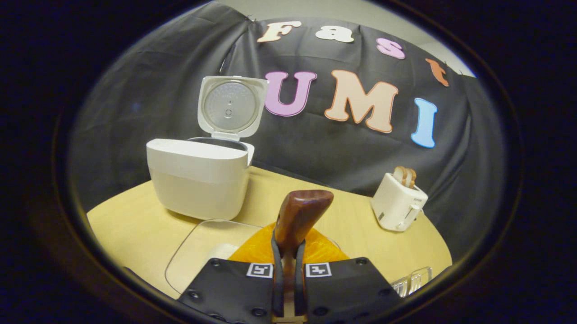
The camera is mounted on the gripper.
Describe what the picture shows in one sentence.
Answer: A gripper holds a dark wooden handle over a light wooden table with an open white rice cooker on the left and a white toaster holding bread on the right, in front of a black cloth with colorful letters spelling "Fast UMI".
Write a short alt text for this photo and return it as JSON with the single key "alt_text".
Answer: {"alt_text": "Fisheye view of a gripper over a light wooden table with a white rice cooker, a white toaster and colorful letters on a black cloth behind."}
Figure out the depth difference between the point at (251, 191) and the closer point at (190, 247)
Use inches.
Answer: 11.8
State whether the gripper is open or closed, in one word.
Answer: Closed
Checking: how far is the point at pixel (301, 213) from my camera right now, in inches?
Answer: 3.2
